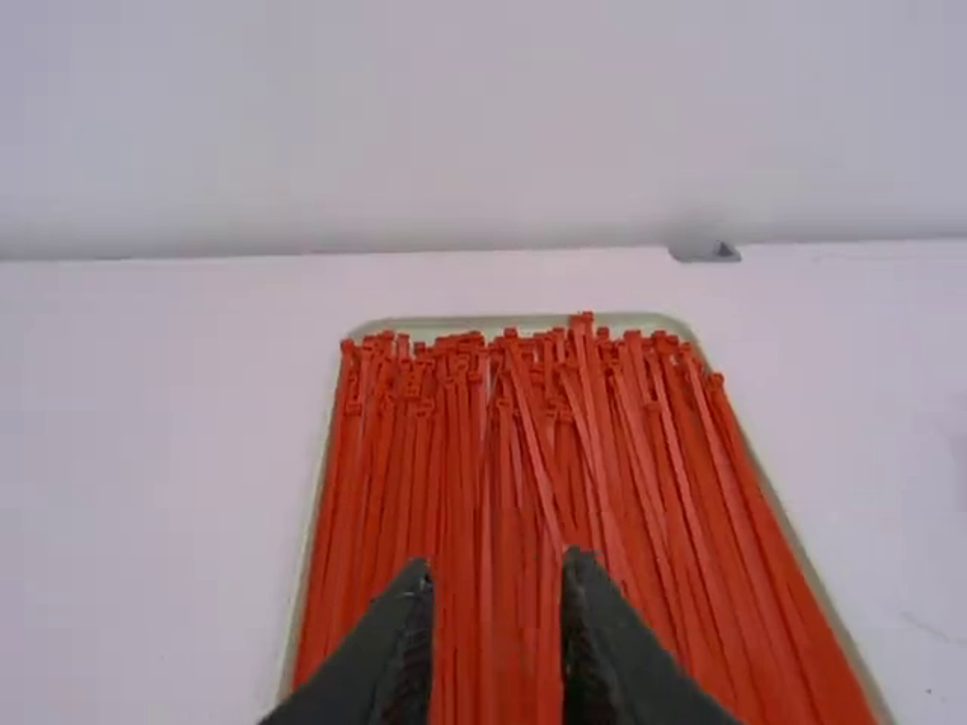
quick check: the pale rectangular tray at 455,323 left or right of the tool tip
Left.
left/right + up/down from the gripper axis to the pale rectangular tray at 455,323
Left: 0.032 meters, down: 0.099 meters.
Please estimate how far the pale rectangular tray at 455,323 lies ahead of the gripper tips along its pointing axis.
0.358 meters.
